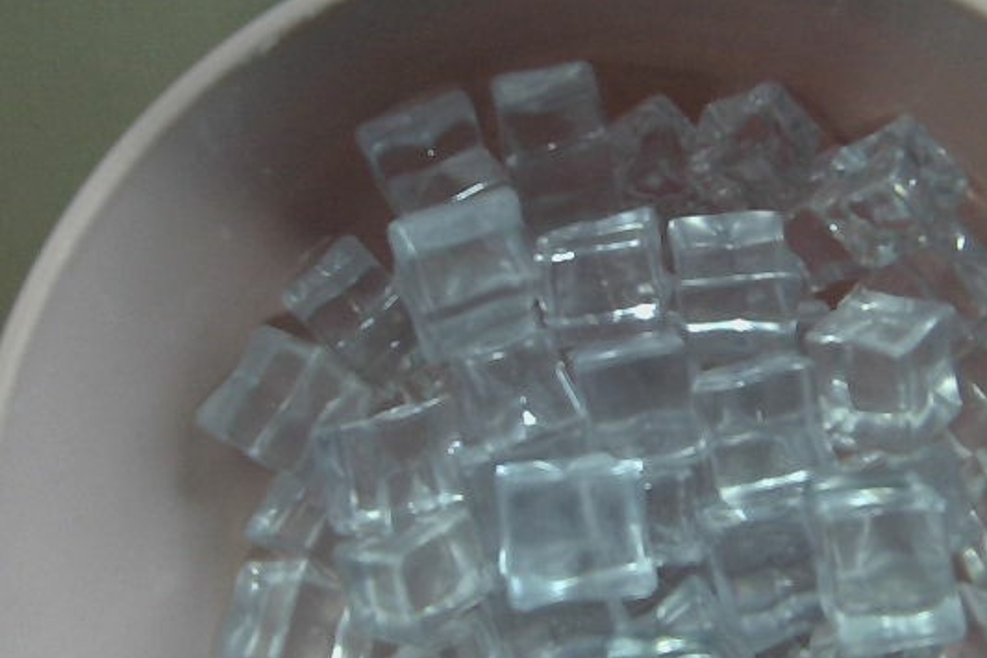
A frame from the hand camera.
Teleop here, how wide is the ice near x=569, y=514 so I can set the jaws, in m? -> Just about 0.022 metres.
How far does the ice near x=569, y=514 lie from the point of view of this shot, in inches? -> Depth: 5.3 inches.
